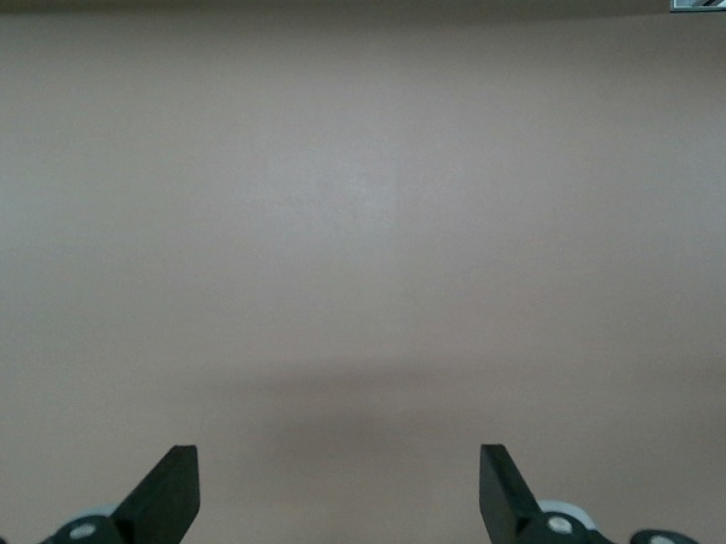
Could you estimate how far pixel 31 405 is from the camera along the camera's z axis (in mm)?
633

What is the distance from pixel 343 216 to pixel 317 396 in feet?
0.787

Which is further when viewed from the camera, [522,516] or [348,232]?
[348,232]

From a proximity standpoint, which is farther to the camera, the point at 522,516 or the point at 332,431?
the point at 332,431

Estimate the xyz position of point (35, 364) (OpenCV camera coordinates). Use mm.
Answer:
(-431, 122, 631)

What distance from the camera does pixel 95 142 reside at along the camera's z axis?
0.612 metres

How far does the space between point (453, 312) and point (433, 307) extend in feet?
0.088

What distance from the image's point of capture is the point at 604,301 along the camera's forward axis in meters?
0.625

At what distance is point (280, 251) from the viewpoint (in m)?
0.623

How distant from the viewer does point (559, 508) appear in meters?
0.640

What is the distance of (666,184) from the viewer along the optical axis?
0.614 m

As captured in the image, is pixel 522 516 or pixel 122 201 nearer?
pixel 522 516

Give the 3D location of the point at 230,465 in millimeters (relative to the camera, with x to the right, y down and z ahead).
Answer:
(-177, 258, 638)

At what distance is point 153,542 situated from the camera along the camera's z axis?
124 mm

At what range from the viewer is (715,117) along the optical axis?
0.608 metres

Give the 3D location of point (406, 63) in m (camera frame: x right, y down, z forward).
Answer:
(0.056, -0.266, 0.606)

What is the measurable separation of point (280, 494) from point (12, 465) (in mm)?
357

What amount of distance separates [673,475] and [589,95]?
1.712 feet

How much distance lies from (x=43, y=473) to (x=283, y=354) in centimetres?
35.8

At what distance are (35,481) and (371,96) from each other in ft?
2.212

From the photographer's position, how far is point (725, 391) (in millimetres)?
632
